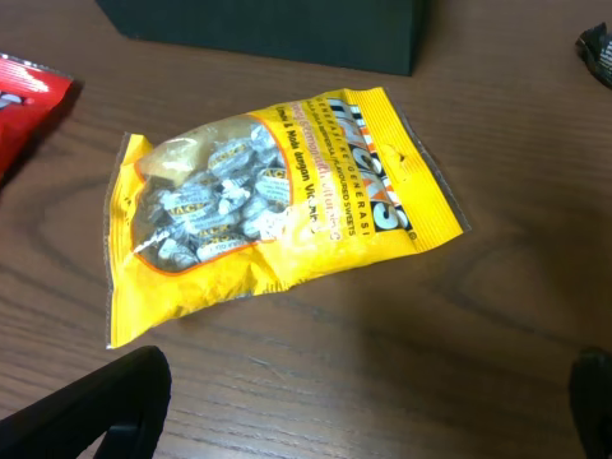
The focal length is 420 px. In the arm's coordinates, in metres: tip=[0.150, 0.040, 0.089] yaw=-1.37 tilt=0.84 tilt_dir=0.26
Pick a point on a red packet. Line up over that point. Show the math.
Red packet: pixel (15, 89)
Going straight down, the gripper lands at: (381, 394)
Error right in the image: about -0.217 m
Error up in the image: about 0.167 m
Image right, in the arm's axes = (cos(yaw), sin(yaw)) = (cos(-1.37), sin(-1.37)) = (0.199, -0.980)
Image up, in the arm's axes = (-sin(yaw), cos(yaw)) = (0.980, 0.199)
Move = error right * image right + error up * image up = -0.217 * (0.199, -0.980) + 0.167 * (0.980, 0.199) = (0.120, 0.246) m
Goal = tip + move = (0.150, 0.040) + (0.120, 0.246) = (0.270, 0.286) m
Distance to move = sqrt(0.120^2 + 0.246^2) = 0.274 m
Lined up already (within 0.02 m)? 0.274 >= 0.02, so no
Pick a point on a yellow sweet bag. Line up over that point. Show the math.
Yellow sweet bag: pixel (290, 195)
Going straight down, the gripper lands at: (381, 394)
Error right in the image: about -0.039 m
Error up in the image: about 0.083 m
Image right, in the arm's axes = (cos(yaw), sin(yaw)) = (cos(-1.37), sin(-1.37)) = (0.199, -0.980)
Image up, in the arm's axes = (-sin(yaw), cos(yaw)) = (0.980, 0.199)
Move = error right * image right + error up * image up = -0.039 * (0.199, -0.980) + 0.083 * (0.980, 0.199) = (0.074, 0.055) m
Goal = tip + move = (0.150, 0.040) + (0.074, 0.055) = (0.224, 0.095) m
Distance to move = sqrt(0.074^2 + 0.055^2) = 0.092 m
Lined up already (within 0.02 m)? 0.092 >= 0.02, so no
